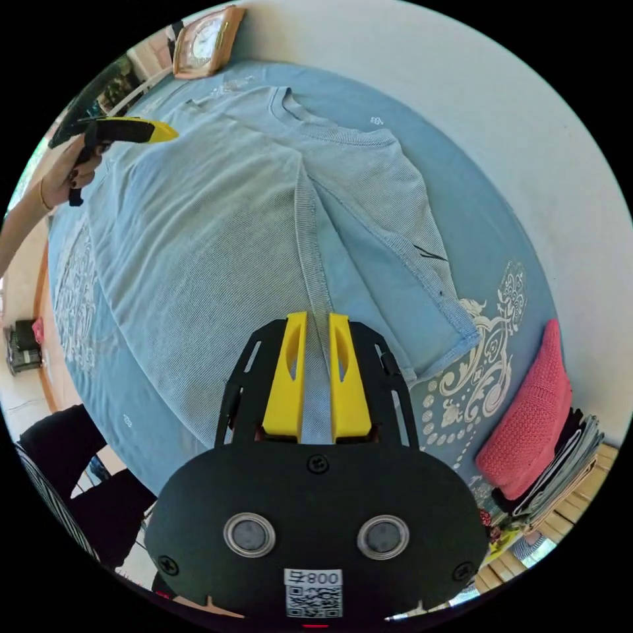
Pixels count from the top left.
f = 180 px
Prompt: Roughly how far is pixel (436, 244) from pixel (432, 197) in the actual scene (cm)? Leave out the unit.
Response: 8.9

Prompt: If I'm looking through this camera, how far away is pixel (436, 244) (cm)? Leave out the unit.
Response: 22.9

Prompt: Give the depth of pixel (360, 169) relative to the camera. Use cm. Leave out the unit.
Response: 21.7

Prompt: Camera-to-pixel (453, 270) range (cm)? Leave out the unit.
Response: 23.9

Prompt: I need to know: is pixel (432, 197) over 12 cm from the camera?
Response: Yes

